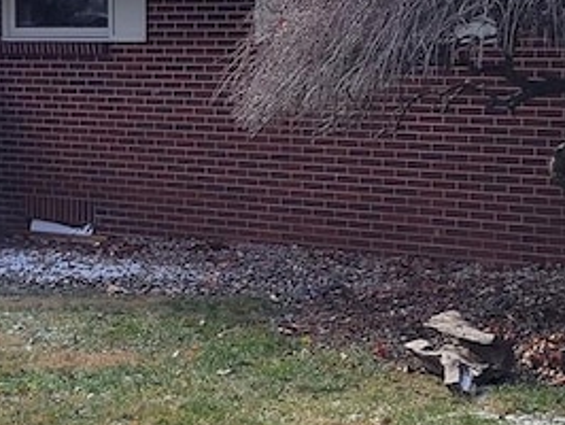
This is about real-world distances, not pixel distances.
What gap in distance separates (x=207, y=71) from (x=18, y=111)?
2.13 m

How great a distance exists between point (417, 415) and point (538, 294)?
297 cm

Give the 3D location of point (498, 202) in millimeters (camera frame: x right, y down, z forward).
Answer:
(1641, -75, 10684)

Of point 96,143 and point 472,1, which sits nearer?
point 472,1

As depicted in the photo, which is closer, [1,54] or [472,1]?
[472,1]

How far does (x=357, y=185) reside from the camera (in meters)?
11.3

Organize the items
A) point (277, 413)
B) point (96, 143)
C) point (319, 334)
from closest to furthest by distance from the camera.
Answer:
point (277, 413)
point (319, 334)
point (96, 143)

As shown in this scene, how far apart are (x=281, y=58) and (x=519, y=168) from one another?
3.29 metres

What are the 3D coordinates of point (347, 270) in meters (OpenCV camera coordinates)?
(0.50, 0.45, 10.71)

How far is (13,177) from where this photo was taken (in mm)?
13014

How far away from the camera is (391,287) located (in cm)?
995

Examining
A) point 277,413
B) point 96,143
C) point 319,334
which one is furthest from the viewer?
point 96,143

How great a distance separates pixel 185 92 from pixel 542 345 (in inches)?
197

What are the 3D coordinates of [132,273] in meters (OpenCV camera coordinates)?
(-1.18, 0.48, 10.87)

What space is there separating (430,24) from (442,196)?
12.6 feet

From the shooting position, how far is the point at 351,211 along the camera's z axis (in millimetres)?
11375

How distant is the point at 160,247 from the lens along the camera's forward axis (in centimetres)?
1194

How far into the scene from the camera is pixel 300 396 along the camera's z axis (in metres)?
7.09

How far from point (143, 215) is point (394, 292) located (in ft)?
11.0

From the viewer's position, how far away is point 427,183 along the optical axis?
36.1 ft

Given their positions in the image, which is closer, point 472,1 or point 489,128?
point 472,1

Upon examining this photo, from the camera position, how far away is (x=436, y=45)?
741cm

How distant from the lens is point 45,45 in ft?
41.6
